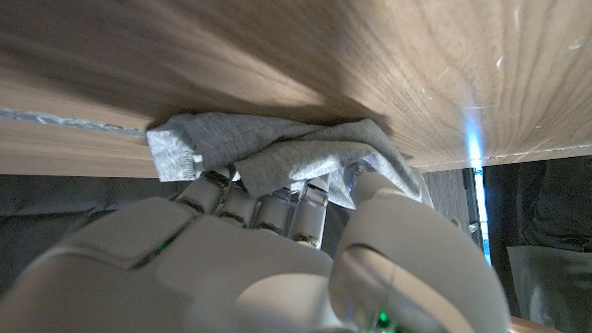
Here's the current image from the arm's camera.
* **lens-to-crumpled fabric located at (291, 147) distance:** 105 millimetres
* **pixel (330, 159) depth value:** 108 millimetres
* **pixel (242, 132) camera distance:** 98 millimetres
* **more distant: pixel (270, 295) or pixel (262, 129):** pixel (262, 129)
* **pixel (285, 146)-pixel (168, 238) closer to camera:** pixel (168, 238)
* **depth at pixel (238, 253):** 63 millimetres
* **Euclidean distance the crumpled fabric located at (291, 147) to pixel (242, 132):** 23 millimetres
